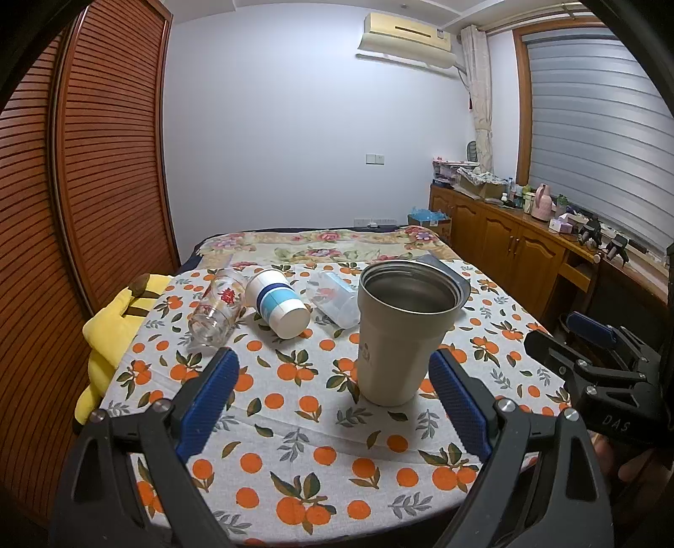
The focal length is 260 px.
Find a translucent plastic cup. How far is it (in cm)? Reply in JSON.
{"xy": [332, 301], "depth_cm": 34.7}
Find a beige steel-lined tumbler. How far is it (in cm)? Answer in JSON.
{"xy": [402, 333], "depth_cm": 18.3}
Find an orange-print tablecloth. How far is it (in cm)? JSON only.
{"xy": [295, 421], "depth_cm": 22.6}
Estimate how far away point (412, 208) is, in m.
2.368
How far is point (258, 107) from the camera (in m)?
1.698
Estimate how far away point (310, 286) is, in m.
0.390
